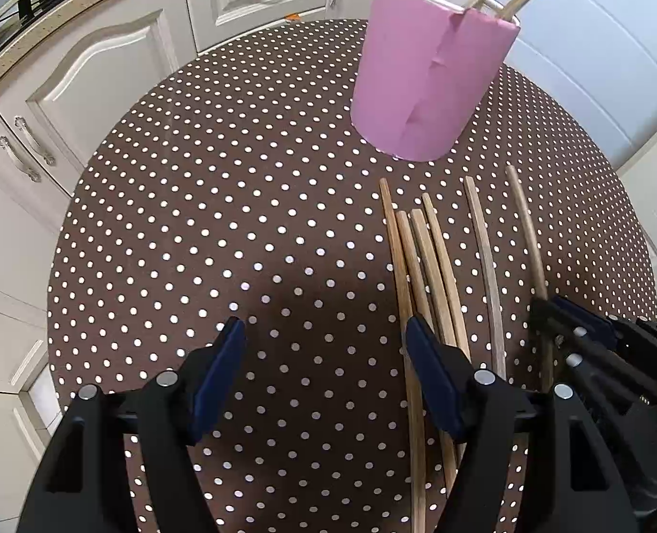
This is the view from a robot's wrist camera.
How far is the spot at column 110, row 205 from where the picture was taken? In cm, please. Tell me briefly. Roughly 14 cm from the viewpoint.
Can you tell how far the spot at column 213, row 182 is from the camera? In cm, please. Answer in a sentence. Its depth is about 15 cm.
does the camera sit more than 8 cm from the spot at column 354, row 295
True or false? True.
